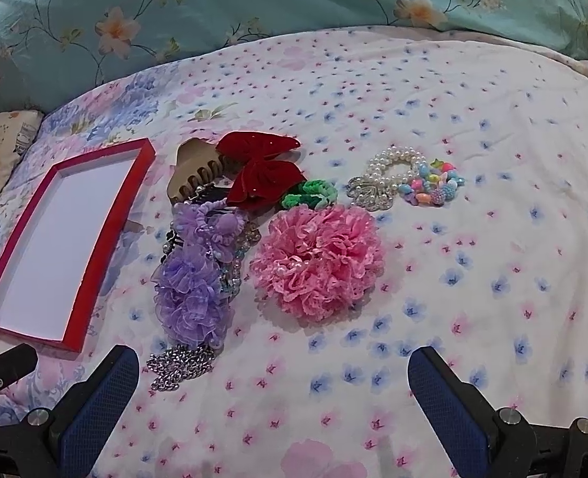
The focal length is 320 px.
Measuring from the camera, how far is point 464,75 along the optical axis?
39.7cm

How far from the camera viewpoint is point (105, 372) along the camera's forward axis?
8.2cm

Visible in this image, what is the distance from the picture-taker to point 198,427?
0.192 metres

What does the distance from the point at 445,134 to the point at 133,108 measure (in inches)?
20.36

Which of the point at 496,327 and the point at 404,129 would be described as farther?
the point at 404,129

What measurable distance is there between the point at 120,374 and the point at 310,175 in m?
0.270

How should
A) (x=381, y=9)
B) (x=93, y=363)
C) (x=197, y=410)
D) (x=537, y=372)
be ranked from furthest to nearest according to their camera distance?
(x=381, y=9), (x=93, y=363), (x=197, y=410), (x=537, y=372)

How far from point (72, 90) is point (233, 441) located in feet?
2.437

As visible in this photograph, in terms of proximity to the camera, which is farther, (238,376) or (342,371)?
(238,376)

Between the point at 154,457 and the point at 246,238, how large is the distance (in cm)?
20.4

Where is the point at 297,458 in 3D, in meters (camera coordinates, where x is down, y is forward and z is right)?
(0.132, 0.162, 0.004)

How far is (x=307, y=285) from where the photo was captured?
0.692 feet

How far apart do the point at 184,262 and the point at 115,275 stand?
116 millimetres

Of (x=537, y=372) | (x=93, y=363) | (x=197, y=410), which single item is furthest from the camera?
(x=93, y=363)

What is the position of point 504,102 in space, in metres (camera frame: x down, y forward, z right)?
(-0.181, 0.330, 0.278)

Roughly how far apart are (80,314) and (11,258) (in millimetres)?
221

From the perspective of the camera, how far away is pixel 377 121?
352 mm

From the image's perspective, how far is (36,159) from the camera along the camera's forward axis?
51.4cm

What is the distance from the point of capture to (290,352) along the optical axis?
0.211 metres

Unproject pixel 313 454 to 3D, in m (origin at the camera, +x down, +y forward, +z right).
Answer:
(0.128, 0.162, 0.014)

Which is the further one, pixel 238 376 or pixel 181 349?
pixel 181 349

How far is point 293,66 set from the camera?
1.587 ft

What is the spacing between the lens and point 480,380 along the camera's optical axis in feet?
0.529
